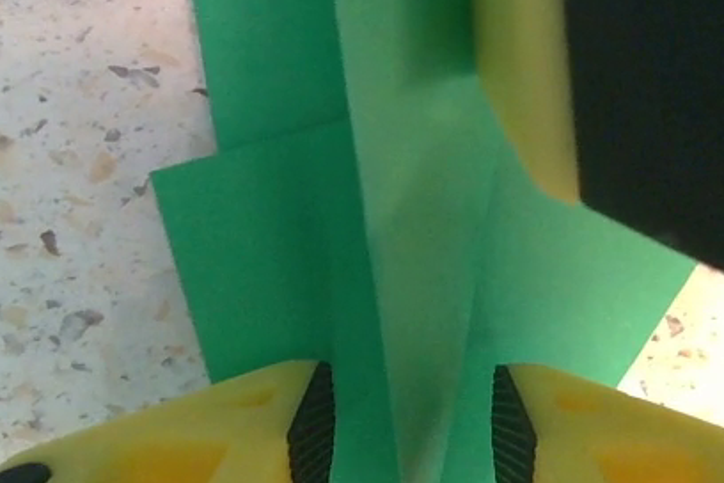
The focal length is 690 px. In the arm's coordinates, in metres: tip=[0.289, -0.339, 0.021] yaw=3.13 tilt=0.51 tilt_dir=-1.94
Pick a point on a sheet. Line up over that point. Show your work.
Sheet: pixel (263, 249)
Spot straight below the gripper: (402, 373)
Offset right in the image ≈ -0.020 m
Offset up in the image ≈ 0.018 m
Image right, in the arm's axes = (cos(yaw), sin(yaw)) = (cos(3.13), sin(3.13)) = (-1.000, 0.012)
Image up, in the arm's axes = (-sin(yaw), cos(yaw)) = (-0.012, -1.000)
Move = offset right × image right + offset up × image up = -0.020 × (-1.000, 0.012) + 0.018 × (-0.012, -1.000) = (0.020, -0.018) m
Target = tip + move = (0.289, -0.339) + (0.020, -0.018) = (0.309, -0.357) m
Distance to move = √(0.020² + (-0.018)²) = 0.027 m
Already lined up (within 0.02 m)? 0.027 ≥ 0.02, so no
